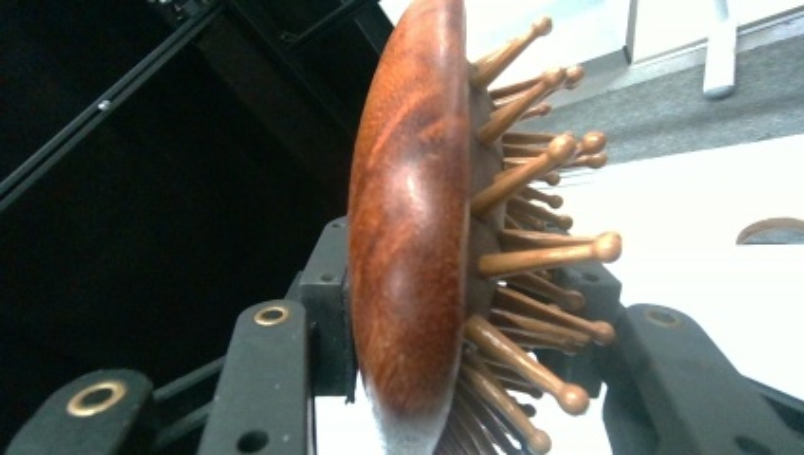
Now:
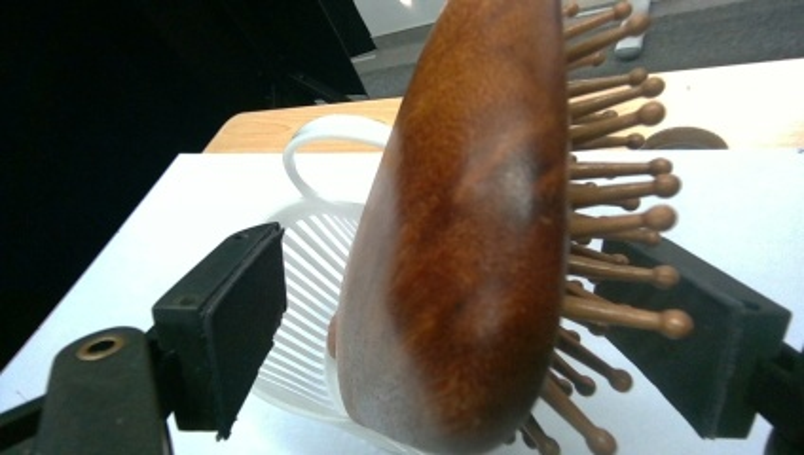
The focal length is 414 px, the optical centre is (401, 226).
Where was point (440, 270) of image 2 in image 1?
on the gripper
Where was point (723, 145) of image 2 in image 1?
out of view
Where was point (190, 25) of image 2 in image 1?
[300, 129]
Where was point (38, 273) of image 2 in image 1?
[196, 351]
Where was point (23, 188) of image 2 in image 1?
[186, 281]
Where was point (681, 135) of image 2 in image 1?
[778, 224]
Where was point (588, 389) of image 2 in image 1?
on the gripper
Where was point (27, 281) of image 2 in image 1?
[188, 357]
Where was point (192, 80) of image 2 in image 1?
[303, 174]
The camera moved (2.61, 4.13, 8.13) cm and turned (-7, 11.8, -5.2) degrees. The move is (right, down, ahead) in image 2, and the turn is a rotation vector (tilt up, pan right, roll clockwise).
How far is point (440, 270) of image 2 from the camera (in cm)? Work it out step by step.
Same point in image 1: it moves with the camera, so can't triangulate
Depth by eye: about 4.3 cm
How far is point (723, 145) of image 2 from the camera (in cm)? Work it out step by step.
Same point in image 1: out of view, so can't triangulate
Depth by eye: about 25.6 cm
